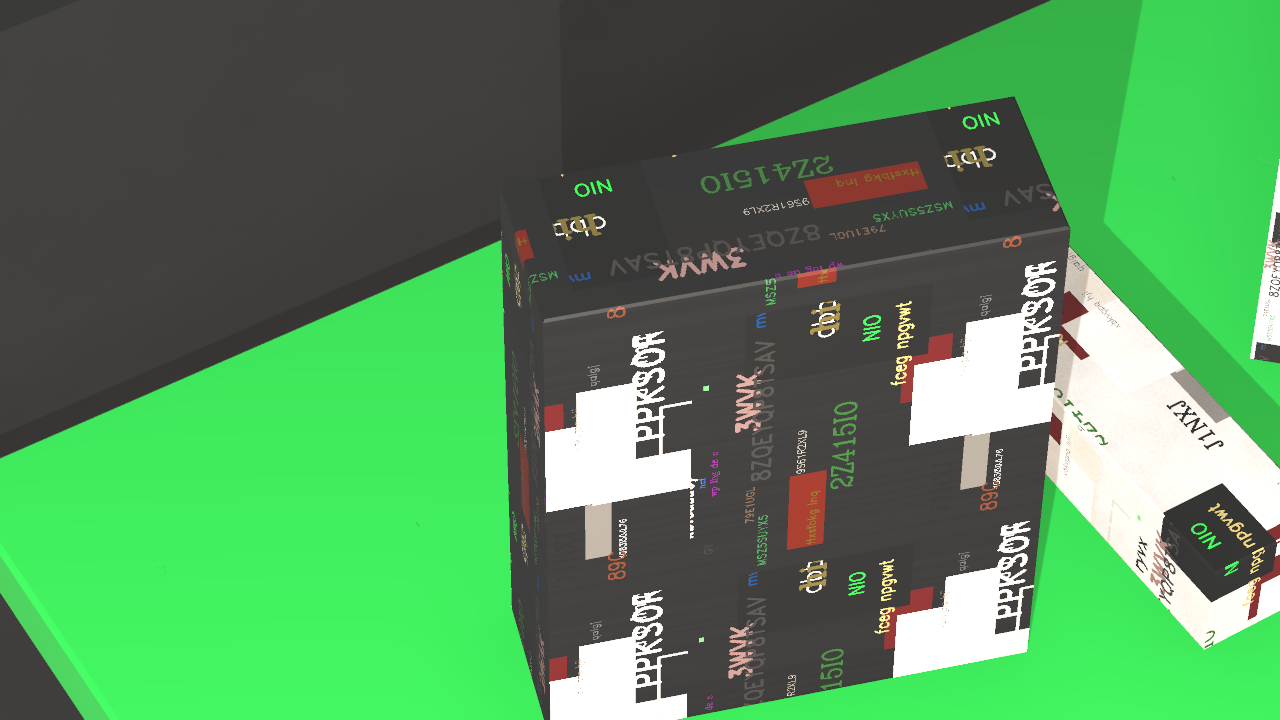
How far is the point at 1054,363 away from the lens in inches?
56.23

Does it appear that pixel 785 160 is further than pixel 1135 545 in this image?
No

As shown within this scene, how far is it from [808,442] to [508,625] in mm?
162

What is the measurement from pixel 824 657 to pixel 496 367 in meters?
0.181

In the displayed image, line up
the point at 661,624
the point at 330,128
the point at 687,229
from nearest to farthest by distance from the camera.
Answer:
the point at 687,229
the point at 661,624
the point at 330,128

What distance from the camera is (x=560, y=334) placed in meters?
1.364

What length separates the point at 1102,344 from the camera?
1.573 m

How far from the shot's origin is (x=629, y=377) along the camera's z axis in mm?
1385

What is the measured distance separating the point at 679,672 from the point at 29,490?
0.242 meters

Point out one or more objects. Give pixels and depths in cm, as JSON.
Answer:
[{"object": "box", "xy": [779, 412], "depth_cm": 141.4}]

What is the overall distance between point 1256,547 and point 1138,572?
0.178 feet

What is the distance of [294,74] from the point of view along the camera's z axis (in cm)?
158.9

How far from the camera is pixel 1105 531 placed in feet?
5.131

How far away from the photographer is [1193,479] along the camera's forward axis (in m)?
1.533

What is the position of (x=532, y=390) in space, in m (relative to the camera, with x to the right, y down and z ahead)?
(-0.032, 0.009, 1.405)

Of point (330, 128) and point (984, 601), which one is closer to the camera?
point (984, 601)

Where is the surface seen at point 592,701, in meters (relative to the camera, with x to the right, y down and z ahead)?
(-0.015, 0.110, 1.497)

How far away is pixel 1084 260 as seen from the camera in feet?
5.427
